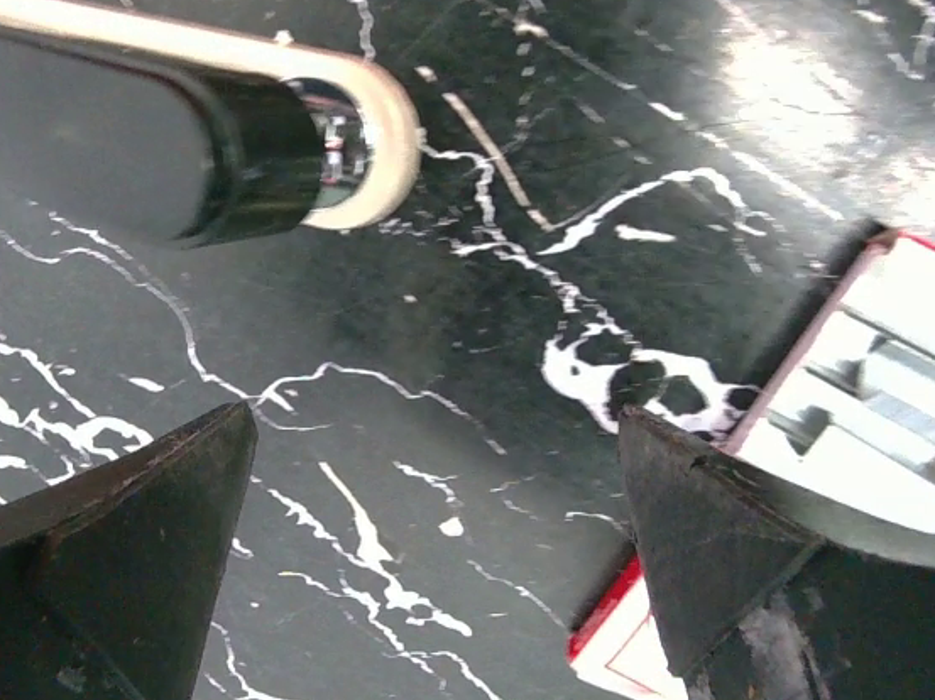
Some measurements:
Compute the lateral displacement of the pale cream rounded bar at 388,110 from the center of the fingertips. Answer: 0.9 centimeters left
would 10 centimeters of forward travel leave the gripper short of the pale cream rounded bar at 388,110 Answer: Nope
